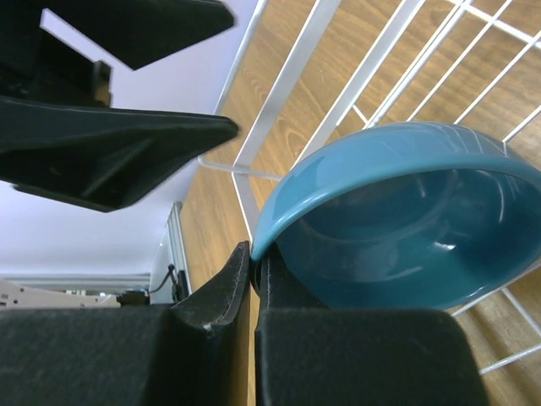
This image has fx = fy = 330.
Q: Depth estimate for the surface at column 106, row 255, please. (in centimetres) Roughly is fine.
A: 88 cm
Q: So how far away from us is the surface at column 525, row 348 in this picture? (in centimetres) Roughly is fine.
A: 18 cm
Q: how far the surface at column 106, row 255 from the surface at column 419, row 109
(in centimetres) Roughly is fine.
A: 86 cm
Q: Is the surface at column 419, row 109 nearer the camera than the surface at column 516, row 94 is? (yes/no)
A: no
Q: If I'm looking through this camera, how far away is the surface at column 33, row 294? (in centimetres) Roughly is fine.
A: 46 cm
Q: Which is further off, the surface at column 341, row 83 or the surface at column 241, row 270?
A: the surface at column 341, row 83
